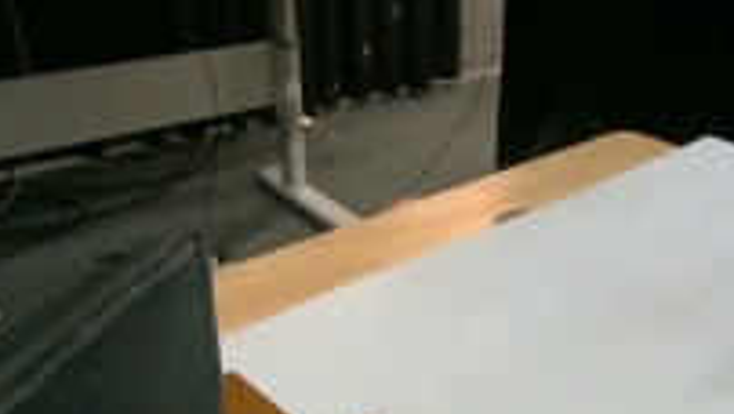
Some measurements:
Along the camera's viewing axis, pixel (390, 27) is two hundred sixty-three centimetres out.
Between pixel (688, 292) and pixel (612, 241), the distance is eight centimetres.
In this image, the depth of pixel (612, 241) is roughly fifty-four centimetres.
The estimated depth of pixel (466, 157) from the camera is two hundred twenty-nine centimetres.
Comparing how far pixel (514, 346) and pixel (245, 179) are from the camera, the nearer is pixel (514, 346).
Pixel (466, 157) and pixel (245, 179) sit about sixty-two centimetres from each other.
